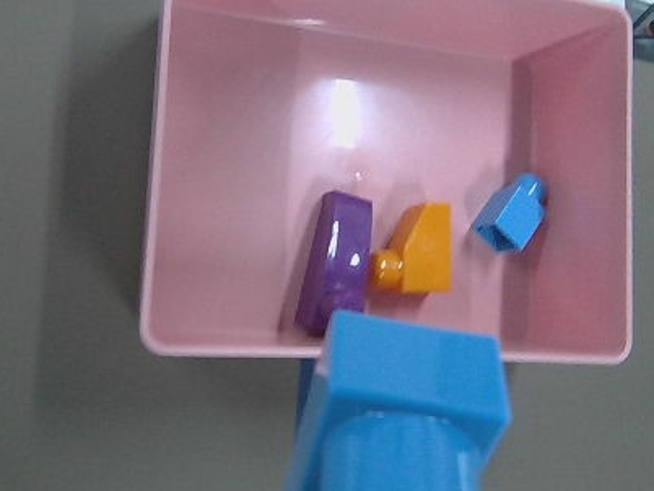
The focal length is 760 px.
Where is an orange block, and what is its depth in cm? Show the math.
Location: (412, 265)
Endpoints: (411, 208), (411, 293)
Size in pixels = 293 - 208 = 85 px
Actual size ≈ 6.3 cm
Depth = focal length · actual size / size in pixels = 760 · 6.3 / 85 = 56.3 cm
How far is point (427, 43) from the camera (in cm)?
58.8
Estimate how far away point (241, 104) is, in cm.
53.9
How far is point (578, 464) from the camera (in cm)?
59.5
